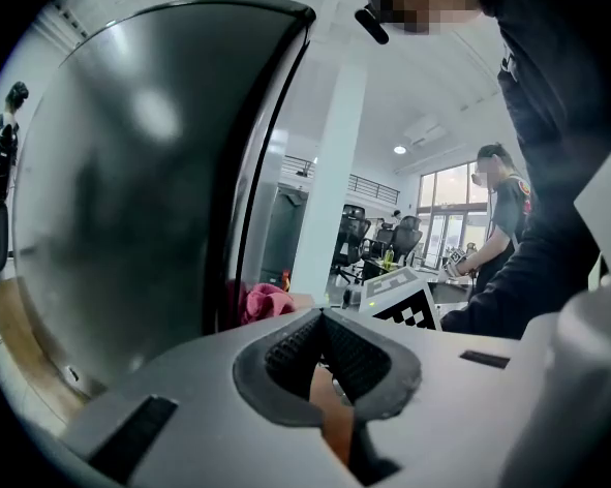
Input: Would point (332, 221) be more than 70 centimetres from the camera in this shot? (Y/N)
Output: Y
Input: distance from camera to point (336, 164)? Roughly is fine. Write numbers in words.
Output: Ninety centimetres
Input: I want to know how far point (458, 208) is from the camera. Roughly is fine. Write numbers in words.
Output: Three hundred ninety-four centimetres
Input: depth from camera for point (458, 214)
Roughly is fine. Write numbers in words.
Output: Three hundred ninety-six centimetres
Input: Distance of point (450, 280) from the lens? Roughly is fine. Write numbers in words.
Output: Eighty-one centimetres
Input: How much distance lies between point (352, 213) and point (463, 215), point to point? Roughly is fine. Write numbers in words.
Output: Five hundred ten centimetres
